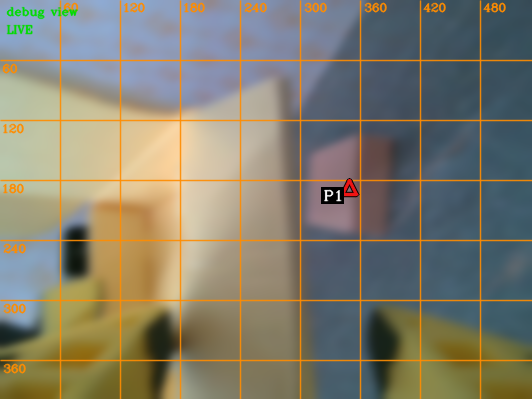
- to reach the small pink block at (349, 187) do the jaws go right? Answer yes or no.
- Yes
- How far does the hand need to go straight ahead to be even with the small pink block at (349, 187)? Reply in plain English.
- For the fingertips to be even with the small pink block at (349, 187), the arm must advance 243 mm.
